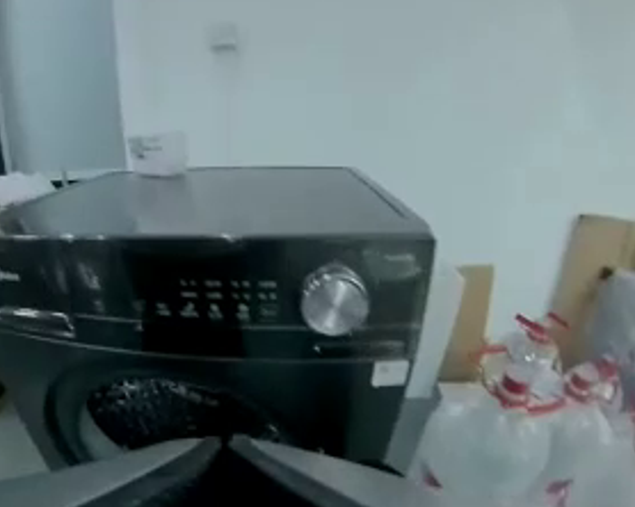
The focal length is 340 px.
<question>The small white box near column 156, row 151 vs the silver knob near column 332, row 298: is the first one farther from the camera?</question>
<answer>yes</answer>
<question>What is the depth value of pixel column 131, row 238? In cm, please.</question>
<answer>31.3 cm</answer>
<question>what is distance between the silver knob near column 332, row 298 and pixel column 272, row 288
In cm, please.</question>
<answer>5.9 cm</answer>
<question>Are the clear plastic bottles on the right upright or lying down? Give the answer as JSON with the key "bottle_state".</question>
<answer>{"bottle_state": "upright"}</answer>
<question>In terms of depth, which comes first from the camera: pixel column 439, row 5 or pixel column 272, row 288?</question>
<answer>pixel column 272, row 288</answer>
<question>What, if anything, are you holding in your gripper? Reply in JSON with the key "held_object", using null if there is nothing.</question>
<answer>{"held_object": null}</answer>
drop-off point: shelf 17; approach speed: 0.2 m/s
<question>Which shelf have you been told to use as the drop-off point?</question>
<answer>Shelf 17</answer>
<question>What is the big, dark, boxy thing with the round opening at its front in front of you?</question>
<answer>It is a front-loading washing machine.</answer>
